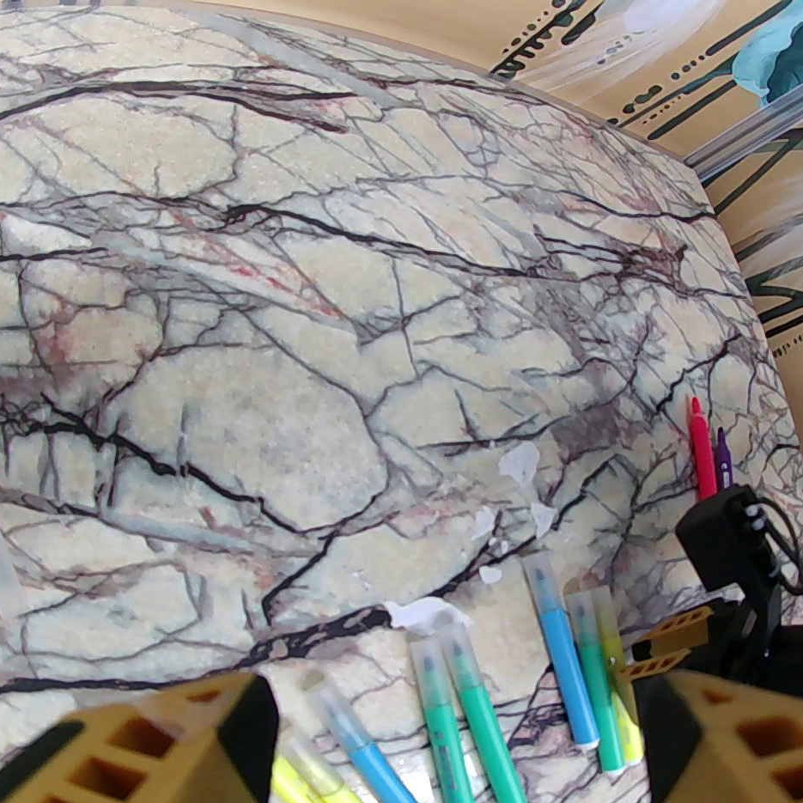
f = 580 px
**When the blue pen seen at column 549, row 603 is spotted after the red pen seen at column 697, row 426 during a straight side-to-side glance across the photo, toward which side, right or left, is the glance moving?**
Left

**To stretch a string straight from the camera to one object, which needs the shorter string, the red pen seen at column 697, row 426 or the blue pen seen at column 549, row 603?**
The blue pen

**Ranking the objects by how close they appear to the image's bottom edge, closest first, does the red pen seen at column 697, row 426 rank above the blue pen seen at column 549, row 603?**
No

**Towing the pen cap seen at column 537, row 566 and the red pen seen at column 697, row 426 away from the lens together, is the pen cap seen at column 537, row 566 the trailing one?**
Yes

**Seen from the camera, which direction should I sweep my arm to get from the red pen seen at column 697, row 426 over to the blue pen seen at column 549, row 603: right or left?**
Left

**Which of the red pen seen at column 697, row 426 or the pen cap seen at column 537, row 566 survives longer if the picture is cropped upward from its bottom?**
The red pen

